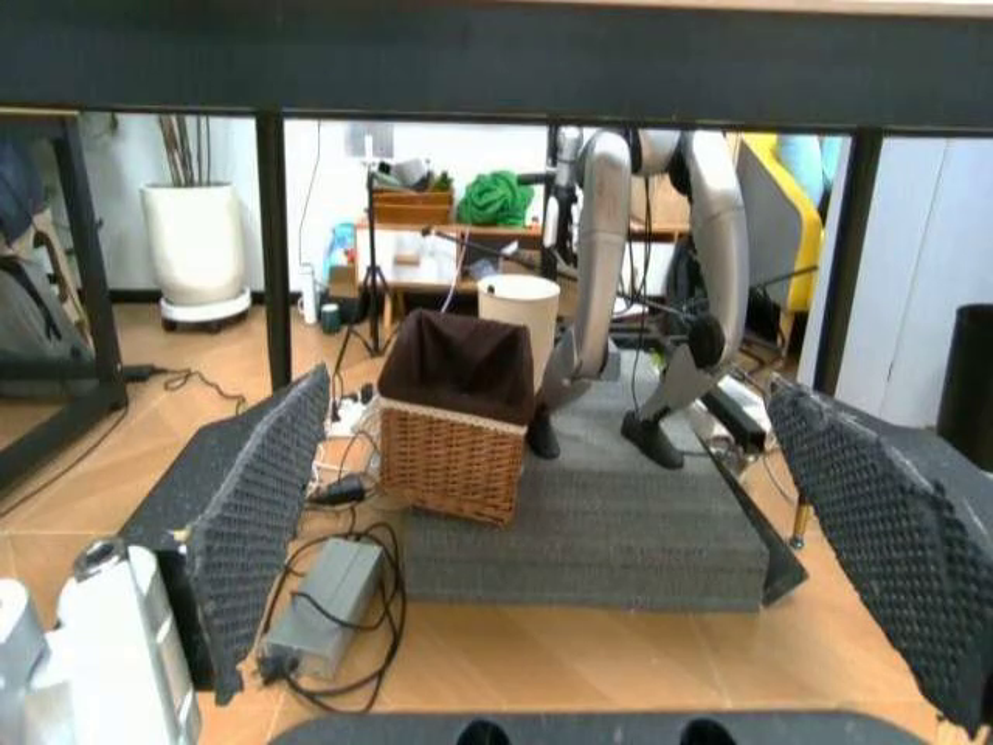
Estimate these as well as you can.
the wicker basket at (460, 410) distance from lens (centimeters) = 101.3
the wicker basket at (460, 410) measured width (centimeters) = 30.5
